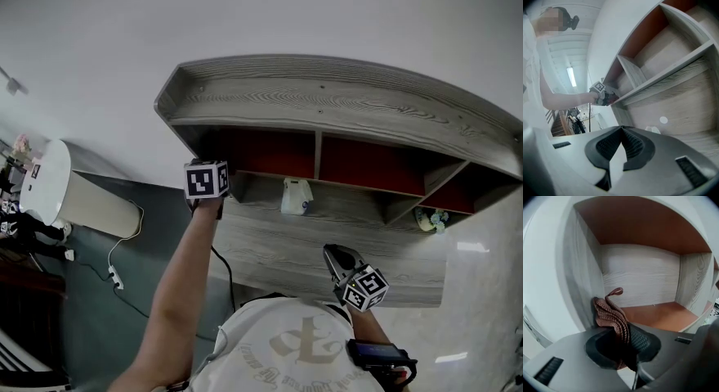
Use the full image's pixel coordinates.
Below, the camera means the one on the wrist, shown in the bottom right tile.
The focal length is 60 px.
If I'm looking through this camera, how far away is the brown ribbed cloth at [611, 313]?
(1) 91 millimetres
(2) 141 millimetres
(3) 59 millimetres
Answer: (1) 91 millimetres
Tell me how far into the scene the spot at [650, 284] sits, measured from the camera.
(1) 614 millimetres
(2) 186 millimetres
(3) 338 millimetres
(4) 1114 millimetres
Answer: (2) 186 millimetres
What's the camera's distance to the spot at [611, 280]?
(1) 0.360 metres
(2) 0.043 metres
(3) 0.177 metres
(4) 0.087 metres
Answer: (3) 0.177 metres
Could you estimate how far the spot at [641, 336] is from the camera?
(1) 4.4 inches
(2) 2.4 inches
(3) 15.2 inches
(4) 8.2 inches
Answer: (2) 2.4 inches
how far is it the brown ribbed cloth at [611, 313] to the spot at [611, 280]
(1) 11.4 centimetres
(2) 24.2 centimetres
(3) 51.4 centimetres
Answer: (1) 11.4 centimetres
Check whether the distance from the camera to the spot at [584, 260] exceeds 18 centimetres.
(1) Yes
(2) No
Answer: (2) No
